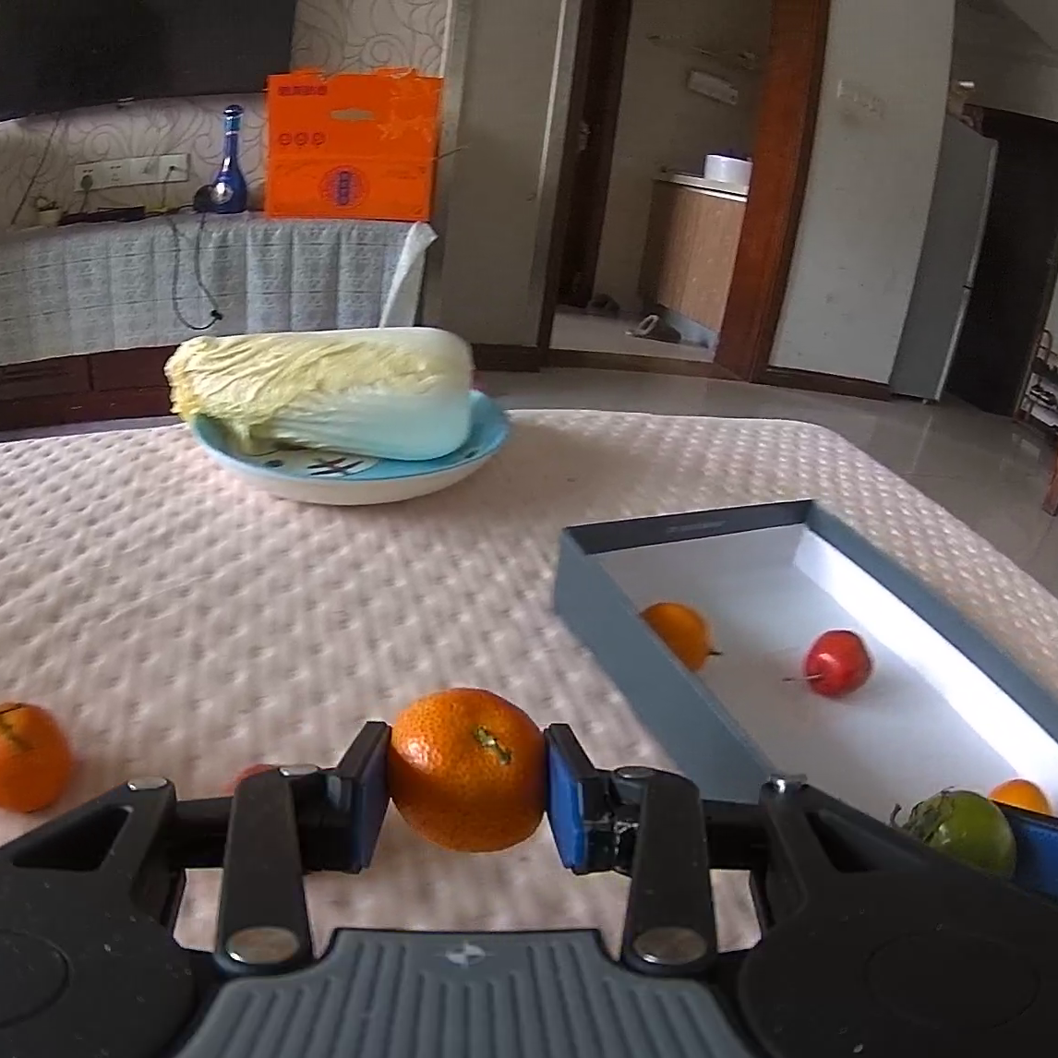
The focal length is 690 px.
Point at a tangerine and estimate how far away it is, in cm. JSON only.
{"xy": [466, 769], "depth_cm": 13.0}
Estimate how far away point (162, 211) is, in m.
1.652
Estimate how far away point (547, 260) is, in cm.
207.1
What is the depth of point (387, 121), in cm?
134.6
